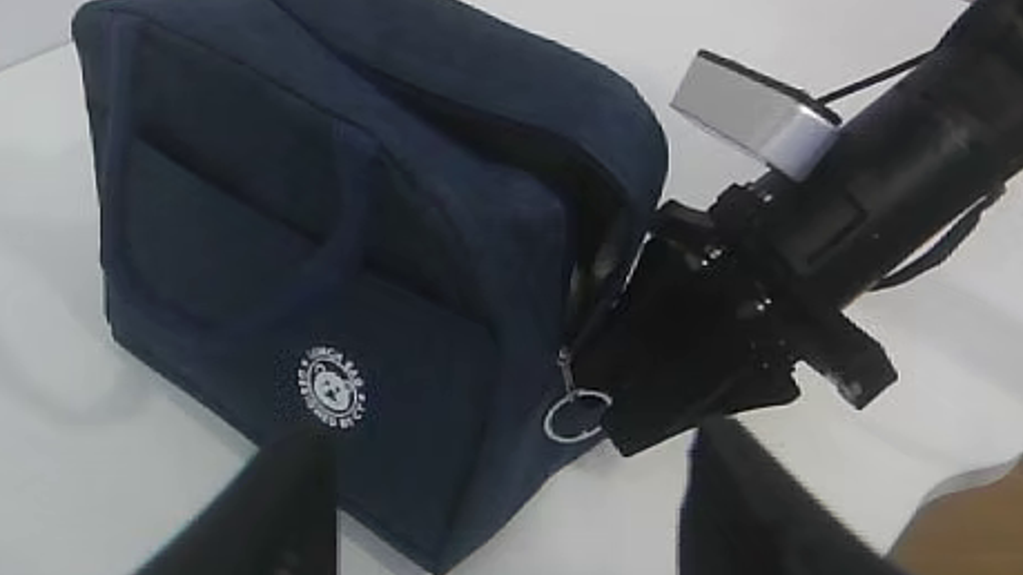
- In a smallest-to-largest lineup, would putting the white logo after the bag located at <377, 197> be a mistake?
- Yes.
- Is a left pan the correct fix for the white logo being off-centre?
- Yes.
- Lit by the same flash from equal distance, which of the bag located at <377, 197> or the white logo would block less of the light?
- The white logo.
